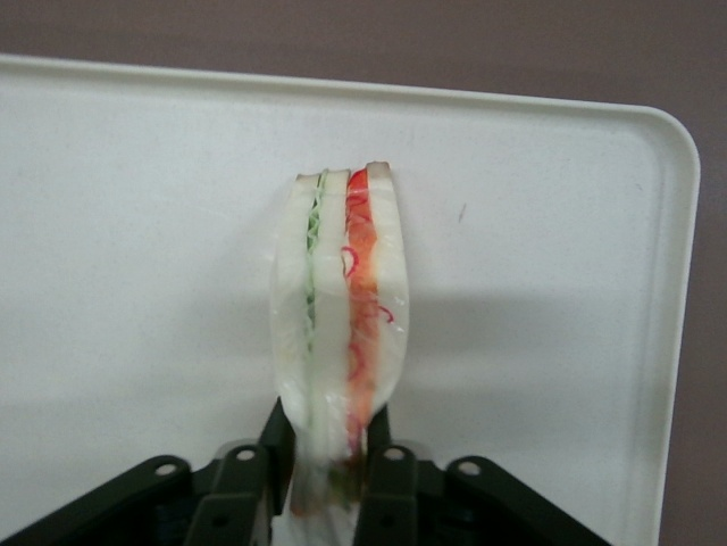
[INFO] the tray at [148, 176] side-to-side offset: 9 cm left
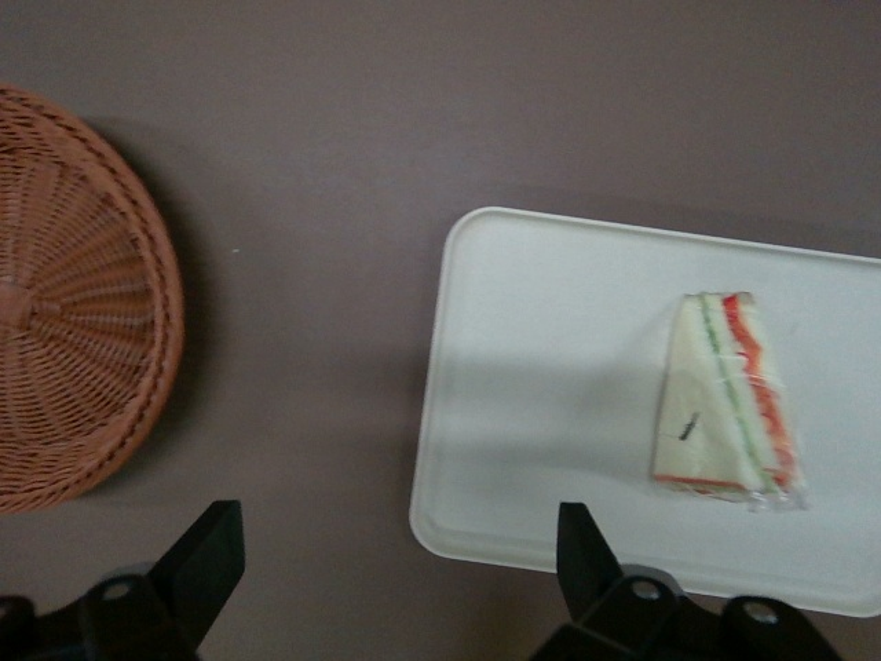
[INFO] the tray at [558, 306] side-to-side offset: 10 cm right
